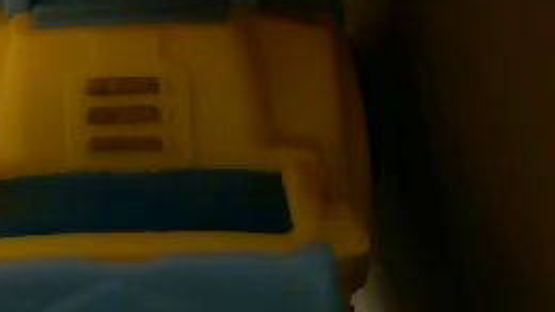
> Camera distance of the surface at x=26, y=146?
The depth is 71 mm.
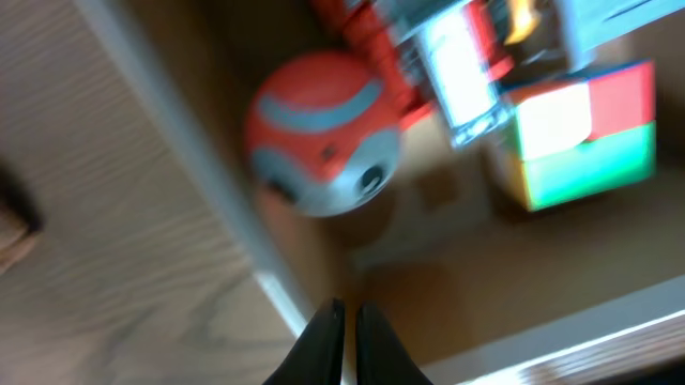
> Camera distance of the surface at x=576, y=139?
The depth is 138 mm.
